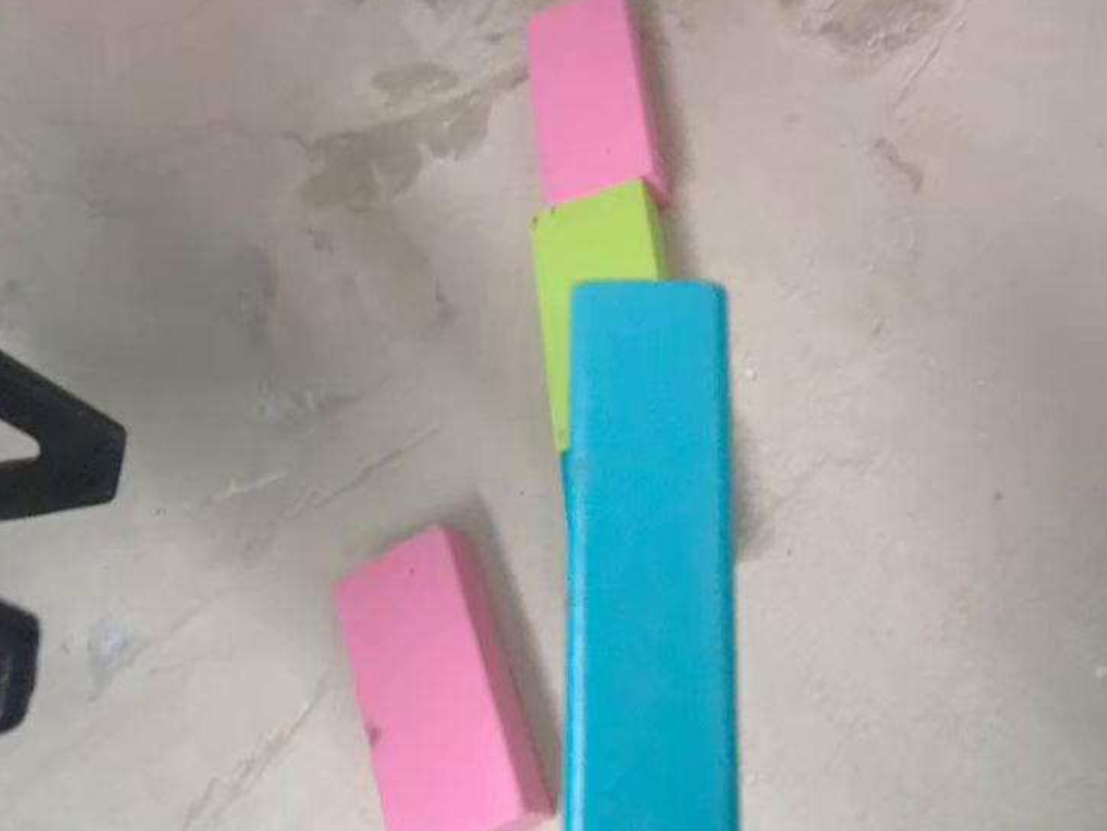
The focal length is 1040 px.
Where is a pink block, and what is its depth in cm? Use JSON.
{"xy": [453, 756], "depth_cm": 20.4}
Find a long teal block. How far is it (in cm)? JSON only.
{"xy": [648, 768], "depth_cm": 9.0}
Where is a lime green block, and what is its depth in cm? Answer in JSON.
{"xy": [598, 237], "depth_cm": 24.4}
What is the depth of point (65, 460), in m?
0.207
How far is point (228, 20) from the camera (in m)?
0.341
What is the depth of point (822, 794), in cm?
19.6
